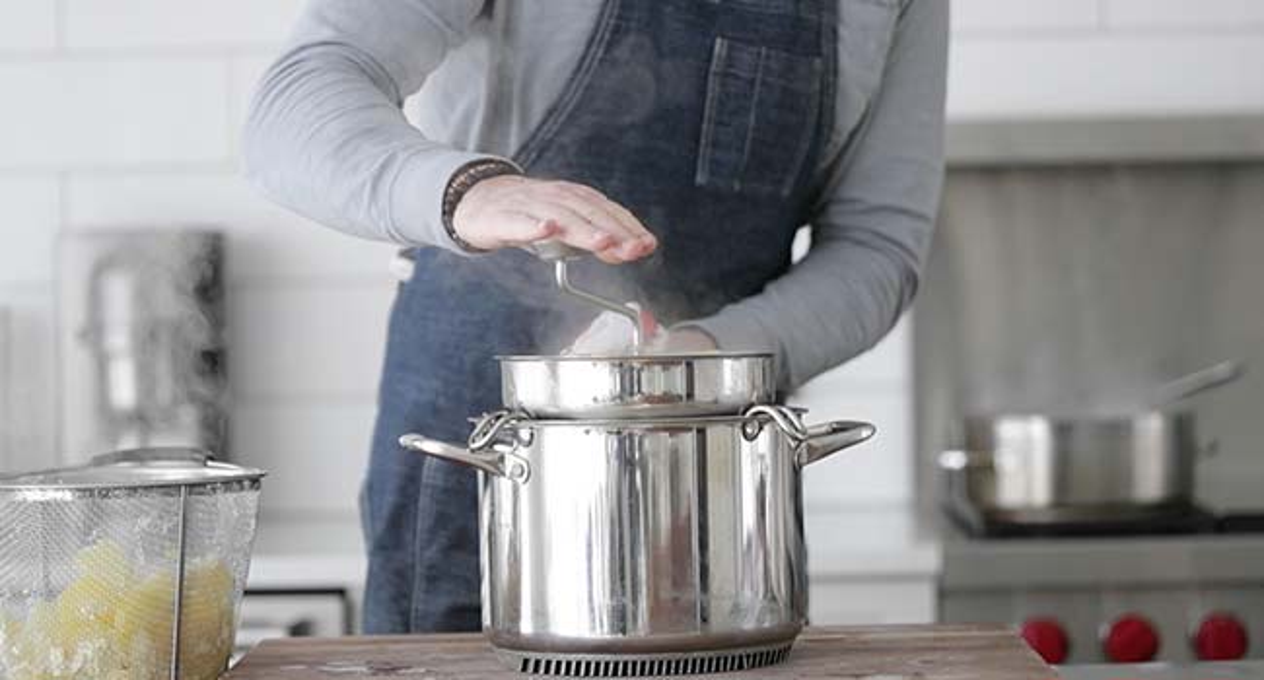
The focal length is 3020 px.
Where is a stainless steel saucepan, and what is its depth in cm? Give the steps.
Location: (642, 539)
Edge pixels: (483, 546), (802, 527)
Size in pixels = √((802 − 483)² + (546 − 527)²) = 320 px
Actual size ≈ 24.0 cm
Depth = focal length × actual size / size in pixels = 3020 × 24.0 / 320 = 226.5 cm
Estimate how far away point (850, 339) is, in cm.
279.1
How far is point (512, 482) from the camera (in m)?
2.29
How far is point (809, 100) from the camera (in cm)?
283.2
